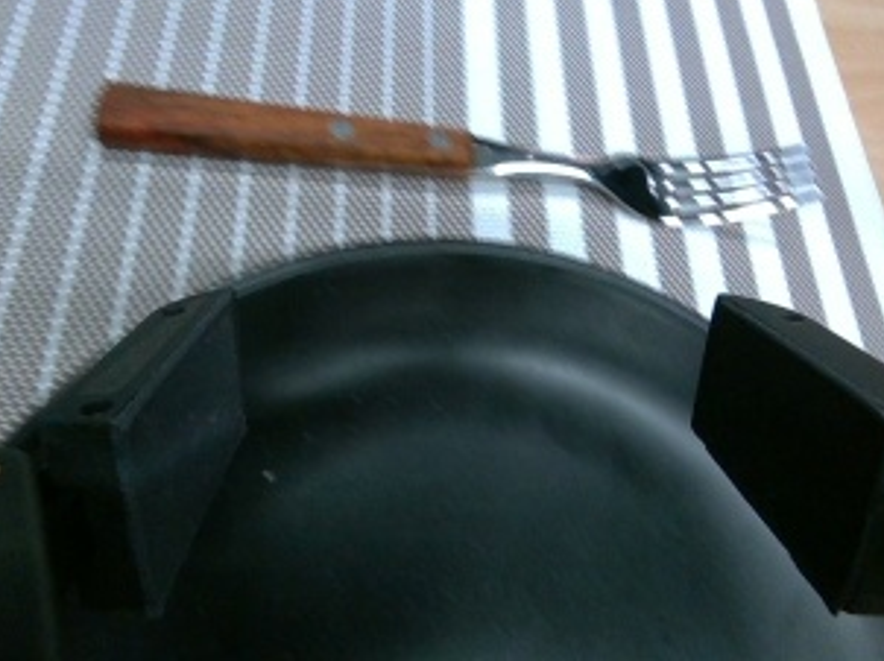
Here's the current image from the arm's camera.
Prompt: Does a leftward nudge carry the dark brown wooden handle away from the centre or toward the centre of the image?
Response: away from the centre

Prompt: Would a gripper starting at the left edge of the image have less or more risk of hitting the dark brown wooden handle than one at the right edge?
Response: more

